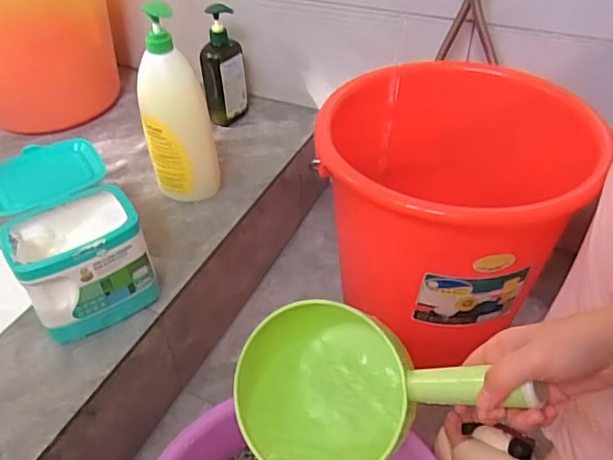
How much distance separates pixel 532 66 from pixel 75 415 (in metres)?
0.746

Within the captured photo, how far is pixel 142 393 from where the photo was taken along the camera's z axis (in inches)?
27.28

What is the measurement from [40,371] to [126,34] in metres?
0.716

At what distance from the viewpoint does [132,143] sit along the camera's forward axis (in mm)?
933

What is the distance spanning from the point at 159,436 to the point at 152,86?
48.1 cm

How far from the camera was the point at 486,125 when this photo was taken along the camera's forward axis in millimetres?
778

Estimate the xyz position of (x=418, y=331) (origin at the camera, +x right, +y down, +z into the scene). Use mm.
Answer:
(147, 135, 713)

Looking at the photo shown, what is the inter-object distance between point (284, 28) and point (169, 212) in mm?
372

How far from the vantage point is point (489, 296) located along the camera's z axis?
2.159ft

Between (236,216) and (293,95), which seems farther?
(293,95)

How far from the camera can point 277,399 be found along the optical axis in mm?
561

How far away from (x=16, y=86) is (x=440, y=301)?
79.5 centimetres

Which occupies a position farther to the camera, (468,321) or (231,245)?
(231,245)

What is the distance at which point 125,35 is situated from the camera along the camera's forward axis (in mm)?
1055

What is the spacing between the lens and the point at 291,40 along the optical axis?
921mm

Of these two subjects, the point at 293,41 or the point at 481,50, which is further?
the point at 293,41

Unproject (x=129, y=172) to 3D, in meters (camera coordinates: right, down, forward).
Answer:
(-0.296, -0.096, 0.879)

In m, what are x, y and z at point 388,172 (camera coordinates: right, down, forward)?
(0.123, -0.087, 0.809)

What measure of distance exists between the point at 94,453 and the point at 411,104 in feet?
1.989

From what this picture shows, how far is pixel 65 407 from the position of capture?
0.569 m

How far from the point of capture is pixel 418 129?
77.4 cm

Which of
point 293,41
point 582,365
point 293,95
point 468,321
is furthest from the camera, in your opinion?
point 293,95

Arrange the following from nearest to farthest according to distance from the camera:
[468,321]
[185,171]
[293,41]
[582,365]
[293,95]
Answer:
1. [582,365]
2. [468,321]
3. [185,171]
4. [293,41]
5. [293,95]
